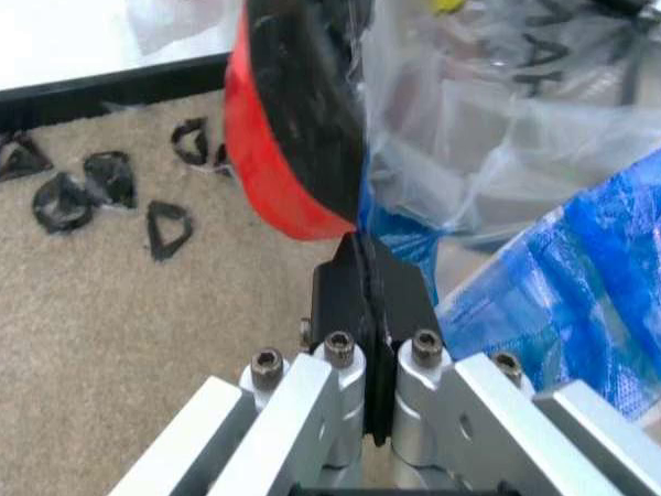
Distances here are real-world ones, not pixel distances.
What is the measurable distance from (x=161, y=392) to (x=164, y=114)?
305 millimetres

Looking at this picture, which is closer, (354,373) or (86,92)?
(354,373)

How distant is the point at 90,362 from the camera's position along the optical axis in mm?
408

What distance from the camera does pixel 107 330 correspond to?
42.3 cm

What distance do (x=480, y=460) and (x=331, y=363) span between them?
3.6 centimetres

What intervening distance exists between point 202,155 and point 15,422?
322 millimetres

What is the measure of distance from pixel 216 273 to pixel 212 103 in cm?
21.8

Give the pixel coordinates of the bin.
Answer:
(289, 129)

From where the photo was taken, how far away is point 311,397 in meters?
0.072

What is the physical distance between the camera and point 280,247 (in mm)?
528

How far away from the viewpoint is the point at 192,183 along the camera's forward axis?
0.515m

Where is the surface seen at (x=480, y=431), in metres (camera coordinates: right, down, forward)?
(0.030, 0.027, 0.070)

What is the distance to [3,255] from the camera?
410mm

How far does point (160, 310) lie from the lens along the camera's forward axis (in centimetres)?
44.9

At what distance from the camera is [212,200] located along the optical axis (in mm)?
517

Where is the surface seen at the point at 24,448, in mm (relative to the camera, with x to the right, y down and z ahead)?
(-318, 156, 366)

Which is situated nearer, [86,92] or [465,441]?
[465,441]
